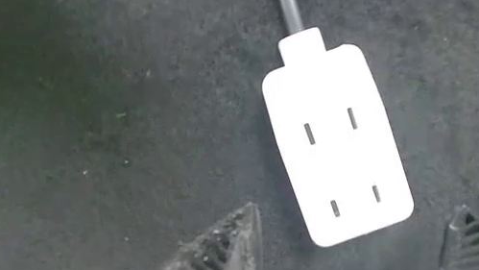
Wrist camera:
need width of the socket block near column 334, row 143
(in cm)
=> Probably around 3.1 cm.
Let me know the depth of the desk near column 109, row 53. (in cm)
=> That's 12.6 cm.
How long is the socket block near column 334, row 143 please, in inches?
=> close to 2.3 in
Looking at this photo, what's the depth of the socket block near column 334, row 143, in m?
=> Depth: 0.120 m.
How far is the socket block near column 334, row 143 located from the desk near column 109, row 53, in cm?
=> Roughly 7.0 cm in a straight line.
